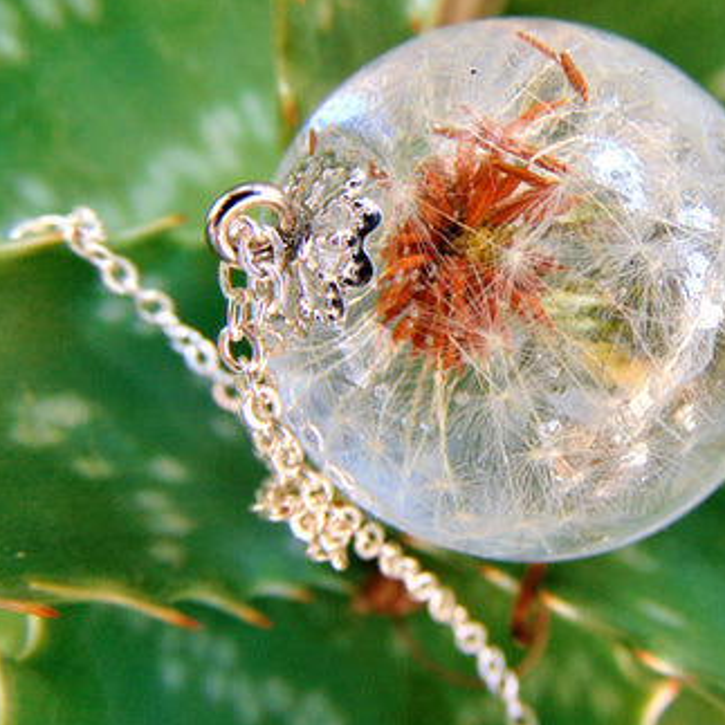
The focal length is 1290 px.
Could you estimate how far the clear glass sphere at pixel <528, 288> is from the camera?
Estimated at 58 millimetres.
